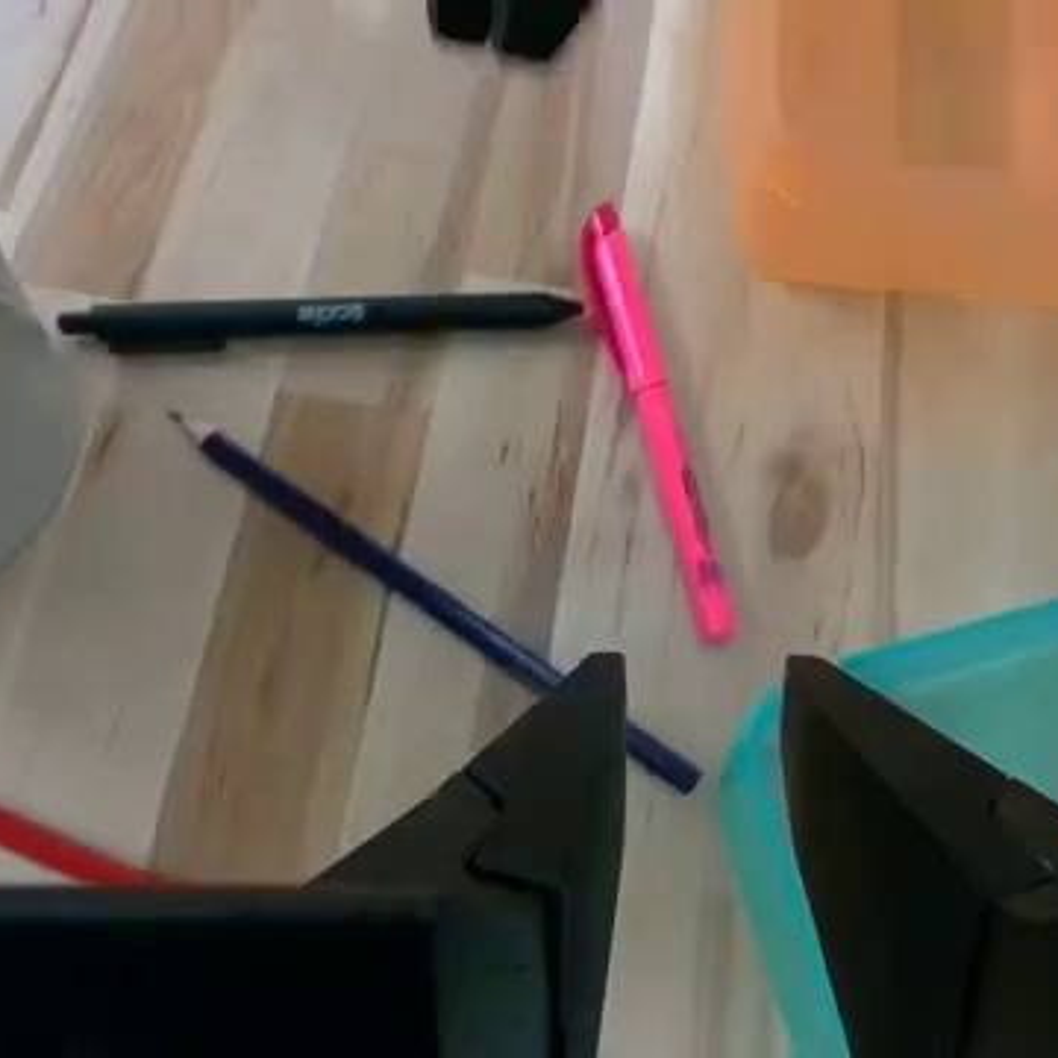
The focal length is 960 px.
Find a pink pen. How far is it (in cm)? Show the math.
Location: (615, 292)
Opposite edges: (594, 213), (716, 643)
Size in the image = √((716 - 594)² + (643 - 213)²) = 447 px
Real size ≈ 13.5 cm
Depth = focal length · real size / size in the image = 960 · 13.5 / 447 = 29.0 cm
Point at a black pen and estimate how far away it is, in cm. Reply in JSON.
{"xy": [139, 324], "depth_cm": 26.3}
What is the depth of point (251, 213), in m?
0.286
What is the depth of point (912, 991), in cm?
7.1
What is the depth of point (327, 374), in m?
0.274
